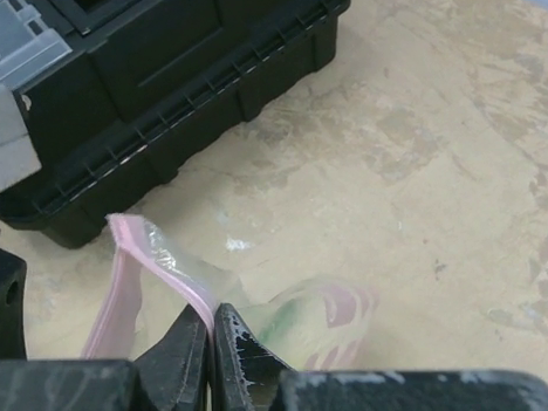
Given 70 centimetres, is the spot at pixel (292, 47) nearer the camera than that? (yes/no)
Yes.
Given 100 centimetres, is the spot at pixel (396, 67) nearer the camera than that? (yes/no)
Yes.
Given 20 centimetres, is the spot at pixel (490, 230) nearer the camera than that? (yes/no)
No.
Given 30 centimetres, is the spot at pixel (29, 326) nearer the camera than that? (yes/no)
No.
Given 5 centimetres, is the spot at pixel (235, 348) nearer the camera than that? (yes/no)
No.
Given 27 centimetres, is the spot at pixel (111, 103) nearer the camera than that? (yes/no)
No.
